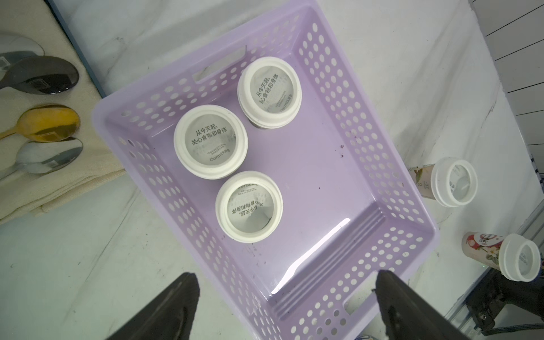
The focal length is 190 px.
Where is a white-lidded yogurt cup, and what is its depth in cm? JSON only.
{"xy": [210, 135], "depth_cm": 18.9}
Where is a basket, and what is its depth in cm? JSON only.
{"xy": [293, 282], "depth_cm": 28.7}
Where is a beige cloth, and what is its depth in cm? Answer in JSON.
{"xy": [82, 174], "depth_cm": 19.3}
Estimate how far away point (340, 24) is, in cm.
31.2
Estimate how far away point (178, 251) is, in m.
0.249
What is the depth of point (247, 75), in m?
0.187
